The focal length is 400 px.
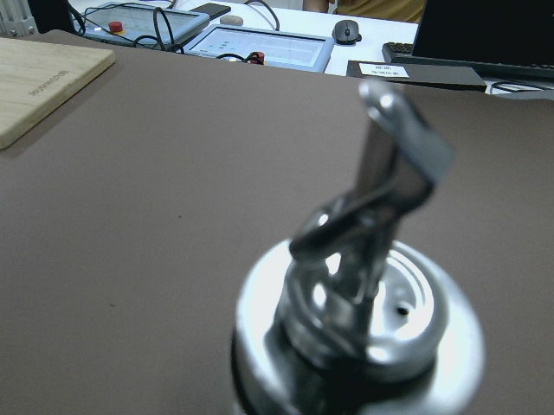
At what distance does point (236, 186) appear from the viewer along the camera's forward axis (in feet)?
1.238

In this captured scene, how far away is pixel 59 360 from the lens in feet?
0.787

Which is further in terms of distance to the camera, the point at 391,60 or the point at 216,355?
the point at 391,60

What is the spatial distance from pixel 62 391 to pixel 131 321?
5.4 centimetres

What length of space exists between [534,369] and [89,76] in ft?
1.828

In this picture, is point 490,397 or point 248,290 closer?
point 248,290

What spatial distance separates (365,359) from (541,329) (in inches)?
10.67

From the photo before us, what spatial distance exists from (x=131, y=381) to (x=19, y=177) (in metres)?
0.242

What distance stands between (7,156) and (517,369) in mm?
465

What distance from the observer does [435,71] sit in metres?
0.708

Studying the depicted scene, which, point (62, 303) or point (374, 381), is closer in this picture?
point (374, 381)

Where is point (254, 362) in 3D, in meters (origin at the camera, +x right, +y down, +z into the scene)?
(-0.004, 0.029, 0.075)

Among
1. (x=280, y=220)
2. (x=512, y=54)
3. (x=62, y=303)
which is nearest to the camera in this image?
(x=62, y=303)

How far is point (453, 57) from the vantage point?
57.8 centimetres

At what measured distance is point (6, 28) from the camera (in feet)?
2.014

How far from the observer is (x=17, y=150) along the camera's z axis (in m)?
0.402

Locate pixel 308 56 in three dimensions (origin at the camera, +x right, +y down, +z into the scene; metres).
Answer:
(0.063, -0.309, 0.825)

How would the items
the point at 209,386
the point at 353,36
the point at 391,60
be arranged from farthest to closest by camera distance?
the point at 353,36
the point at 391,60
the point at 209,386

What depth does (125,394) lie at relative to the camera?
8.94 inches

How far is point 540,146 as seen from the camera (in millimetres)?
463

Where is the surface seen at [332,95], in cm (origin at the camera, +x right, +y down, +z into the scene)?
(7.3, -14.8, 53.5)

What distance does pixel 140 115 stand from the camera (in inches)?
18.39

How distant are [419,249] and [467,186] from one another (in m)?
0.115
